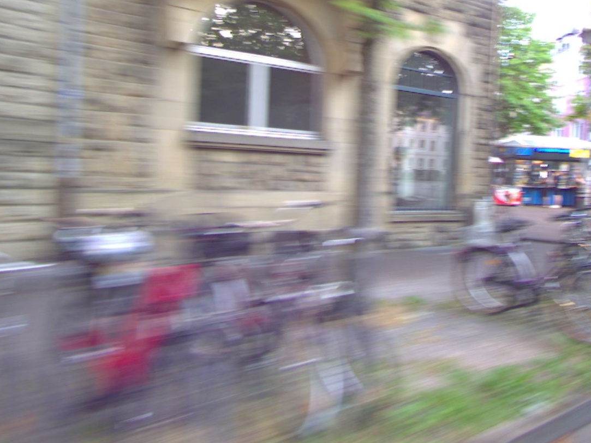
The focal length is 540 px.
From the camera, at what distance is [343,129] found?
8.47 meters

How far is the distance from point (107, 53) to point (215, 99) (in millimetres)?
5725

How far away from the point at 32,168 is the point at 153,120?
5.04 feet

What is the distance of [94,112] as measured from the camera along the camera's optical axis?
6.78 metres

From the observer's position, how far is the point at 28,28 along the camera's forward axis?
6.21 metres

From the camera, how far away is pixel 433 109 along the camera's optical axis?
42.4 ft

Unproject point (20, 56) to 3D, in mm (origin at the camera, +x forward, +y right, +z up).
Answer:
(6178, -3081, 1792)

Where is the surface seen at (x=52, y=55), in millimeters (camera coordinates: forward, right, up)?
(6439, -2852, 1888)

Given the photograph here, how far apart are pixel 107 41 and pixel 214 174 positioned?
2137mm

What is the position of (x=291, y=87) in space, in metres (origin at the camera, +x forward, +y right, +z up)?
(10.69, -0.07, 2.59)

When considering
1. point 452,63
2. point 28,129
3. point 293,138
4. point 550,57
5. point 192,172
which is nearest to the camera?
point 28,129

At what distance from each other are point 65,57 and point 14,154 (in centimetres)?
123

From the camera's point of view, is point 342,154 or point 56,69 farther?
point 342,154

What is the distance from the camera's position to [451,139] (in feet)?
33.4

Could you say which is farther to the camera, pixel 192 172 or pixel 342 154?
pixel 342 154

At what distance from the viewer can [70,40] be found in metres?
6.45

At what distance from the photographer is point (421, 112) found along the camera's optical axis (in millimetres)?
15781

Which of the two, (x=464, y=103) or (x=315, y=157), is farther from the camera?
(x=464, y=103)

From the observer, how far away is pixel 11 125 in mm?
6162

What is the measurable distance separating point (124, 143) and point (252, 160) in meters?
1.80

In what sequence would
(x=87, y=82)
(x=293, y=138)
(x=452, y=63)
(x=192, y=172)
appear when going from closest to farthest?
(x=87, y=82), (x=192, y=172), (x=293, y=138), (x=452, y=63)

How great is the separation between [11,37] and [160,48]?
1.70m

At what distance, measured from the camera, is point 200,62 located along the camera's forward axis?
404 inches
